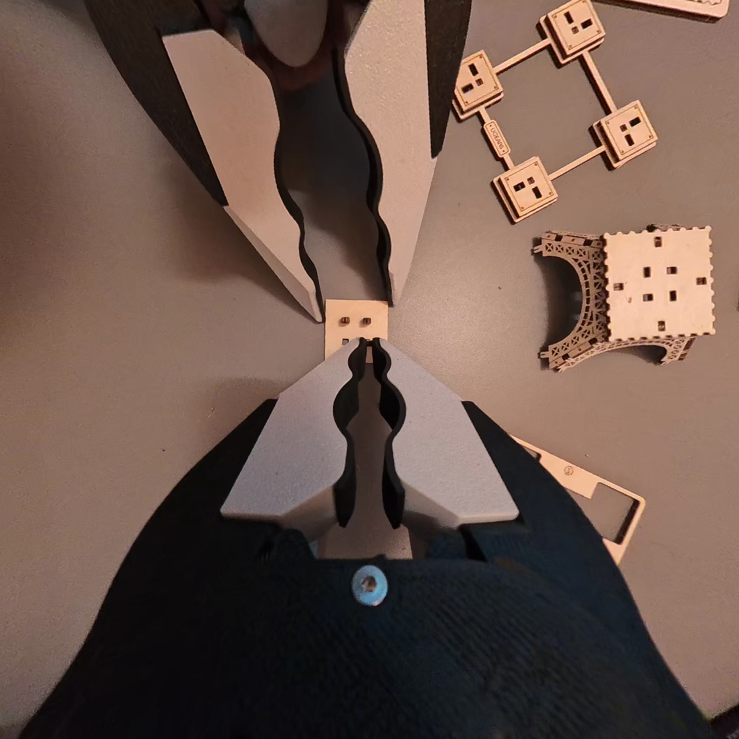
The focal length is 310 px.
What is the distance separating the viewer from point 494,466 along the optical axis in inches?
2.92

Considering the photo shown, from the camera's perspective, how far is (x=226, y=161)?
0.10 metres

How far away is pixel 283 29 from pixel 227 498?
0.14 metres

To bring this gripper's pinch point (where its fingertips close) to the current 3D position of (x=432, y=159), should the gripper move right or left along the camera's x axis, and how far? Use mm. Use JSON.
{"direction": "right", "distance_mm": 22}

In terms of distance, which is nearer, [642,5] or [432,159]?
[432,159]

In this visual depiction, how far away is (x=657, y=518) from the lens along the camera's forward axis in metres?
0.17

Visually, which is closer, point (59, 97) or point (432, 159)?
point (432, 159)

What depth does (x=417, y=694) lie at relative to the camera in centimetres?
3.9

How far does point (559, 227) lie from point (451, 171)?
0.210 ft

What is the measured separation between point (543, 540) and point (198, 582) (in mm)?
63

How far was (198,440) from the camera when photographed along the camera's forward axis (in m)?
0.16

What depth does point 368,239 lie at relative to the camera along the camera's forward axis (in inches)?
6.31

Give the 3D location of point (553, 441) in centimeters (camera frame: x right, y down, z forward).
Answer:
(9.8, 3.8, 16.6)

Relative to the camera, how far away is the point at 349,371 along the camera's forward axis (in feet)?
0.35

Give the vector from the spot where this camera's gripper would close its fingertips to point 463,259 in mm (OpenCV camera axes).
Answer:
(49, -43, 9)

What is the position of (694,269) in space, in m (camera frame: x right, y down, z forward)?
(0.140, -0.043, 0.134)

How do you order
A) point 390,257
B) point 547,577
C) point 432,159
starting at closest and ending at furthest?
1. point 547,577
2. point 432,159
3. point 390,257

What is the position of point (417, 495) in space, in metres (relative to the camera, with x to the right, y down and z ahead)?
(0.010, 0.028, 0.068)

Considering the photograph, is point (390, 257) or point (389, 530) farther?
point (389, 530)

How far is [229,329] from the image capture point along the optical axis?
159 millimetres

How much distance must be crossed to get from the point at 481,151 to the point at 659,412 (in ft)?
0.55

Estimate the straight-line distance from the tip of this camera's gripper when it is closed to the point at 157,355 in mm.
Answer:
108

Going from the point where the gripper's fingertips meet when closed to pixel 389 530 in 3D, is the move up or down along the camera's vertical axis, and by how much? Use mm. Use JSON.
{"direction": "down", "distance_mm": 100}

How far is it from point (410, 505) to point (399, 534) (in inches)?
4.36

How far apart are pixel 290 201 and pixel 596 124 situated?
0.537 ft

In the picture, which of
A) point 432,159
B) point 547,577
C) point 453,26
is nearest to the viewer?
point 547,577

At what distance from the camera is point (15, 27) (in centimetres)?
15.2
